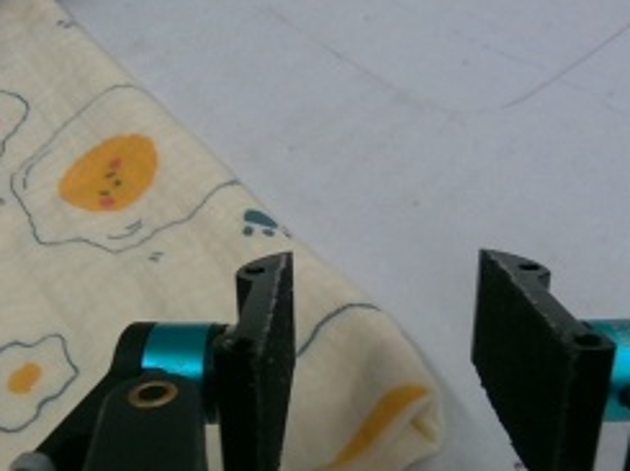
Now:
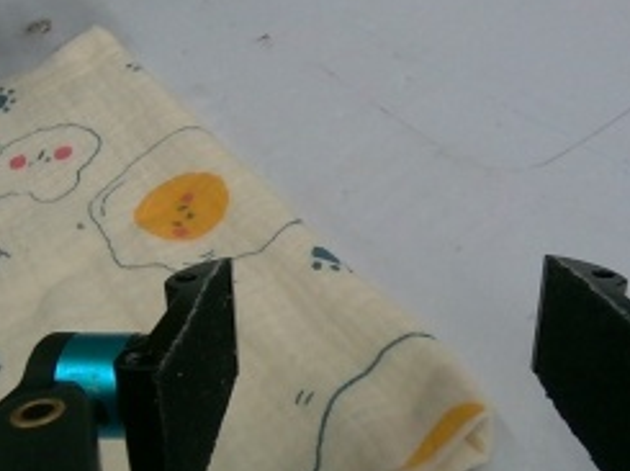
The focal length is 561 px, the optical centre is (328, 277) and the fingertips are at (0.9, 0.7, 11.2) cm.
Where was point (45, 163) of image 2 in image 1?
out of view
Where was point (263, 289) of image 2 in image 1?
[192, 261]
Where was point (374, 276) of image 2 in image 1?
[317, 240]
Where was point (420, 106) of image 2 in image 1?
[378, 48]
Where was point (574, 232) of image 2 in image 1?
[547, 179]
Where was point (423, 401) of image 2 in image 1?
[359, 384]
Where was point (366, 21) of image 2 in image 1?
out of view
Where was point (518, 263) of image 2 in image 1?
[481, 217]
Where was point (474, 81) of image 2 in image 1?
[440, 15]
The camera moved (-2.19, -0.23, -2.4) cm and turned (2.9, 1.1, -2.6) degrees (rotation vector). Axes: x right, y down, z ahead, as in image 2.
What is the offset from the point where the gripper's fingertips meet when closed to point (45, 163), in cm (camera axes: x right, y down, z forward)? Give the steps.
In image 1: out of view, so can't triangulate
Depth ≈ 25.5 cm
Right of the camera = (x - centre x) · depth / focal length = (45 - 328) · 25.5 / 561 = -12.9 cm
Down from the camera = (y - centre y) · depth / focal length = (163 - 277) · 25.5 / 561 = -5.2 cm
From the fingertips = (right, down, depth) - fingertips = (-12.9, -5.2, 25.5) - (0.9, 0.7, 11.2) = (-13.8, -5.9, 14.3) cm
Between the fingers? no
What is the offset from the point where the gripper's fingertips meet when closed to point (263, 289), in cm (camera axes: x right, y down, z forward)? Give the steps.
In image 1: (192, 261)
Lens distortion: small
Without the rotation = (192, 261) rotated by (-2.9, -1.1, 2.6) degrees = (181, 283)
Disparity in x = 181 - 263 = -82 px
Pixels from centre = 181 - 328 = -147 px
Depth = (focal length · move right - pixels from centre · move ahead) / disparity = (561 · (-2.19) - (-147) · (-2.4)) / (-82) = (-1228.59 - 352.8) / (-82) = -1581.39 / (-82) = 19.3 cm
Right of the camera = (x - centre x) · depth / focal length = (263 - 328) · 19.3 / 561 = -2.2 cm
Down from the camera = (y - centre y) · depth / focal length = (289 - 277) · 19.3 / 561 = 0.4 cm
From the fingertips = (right, down, depth) - fingertips = (-2.2, 0.4, 19.3) - (0.9, 0.7, 11.2) = (-3.1, -0.3, 8.1) cm
Between the fingers? no
